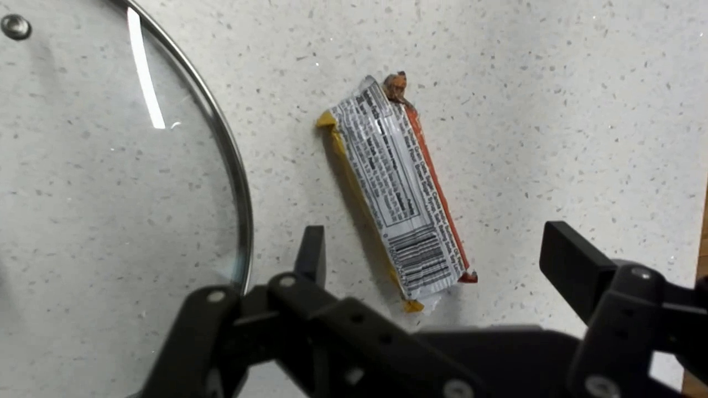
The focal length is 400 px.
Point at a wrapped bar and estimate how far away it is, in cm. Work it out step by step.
Pixel: (399, 193)
Opposite edges: (356, 90), (451, 286)
Apparent size = √((451 - 356)² + (286 - 90)²) = 218 px
Physical size ≈ 11.1 cm
Distance = focal length · physical size / apparent size = 400 · 11.1 / 218 = 20.4 cm
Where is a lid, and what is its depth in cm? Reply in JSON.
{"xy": [121, 193], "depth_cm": 21.0}
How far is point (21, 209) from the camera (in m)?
0.208
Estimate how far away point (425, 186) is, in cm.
19.3
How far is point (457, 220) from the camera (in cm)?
22.8
